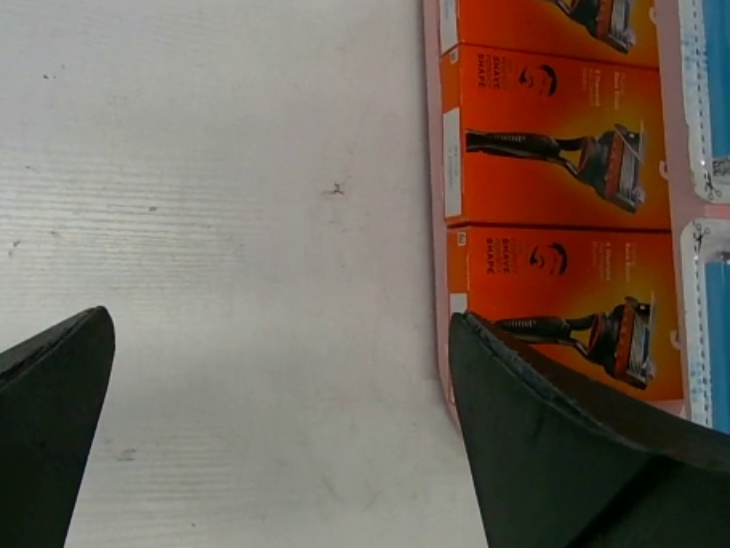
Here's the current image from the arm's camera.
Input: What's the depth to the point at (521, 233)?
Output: 36 centimeters.
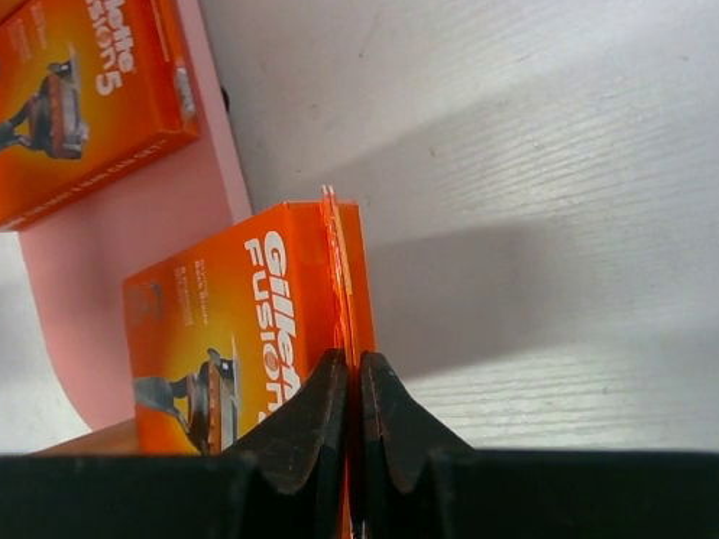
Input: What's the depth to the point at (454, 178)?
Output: 25 centimeters.
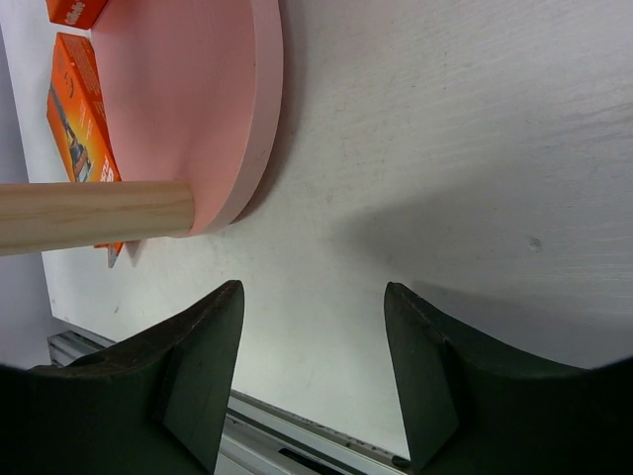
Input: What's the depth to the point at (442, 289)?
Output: 14 centimeters.
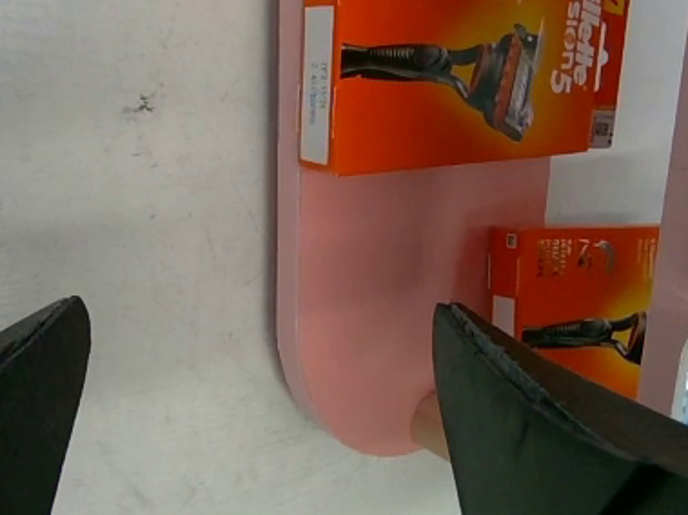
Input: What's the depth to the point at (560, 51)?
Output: 36 centimeters.
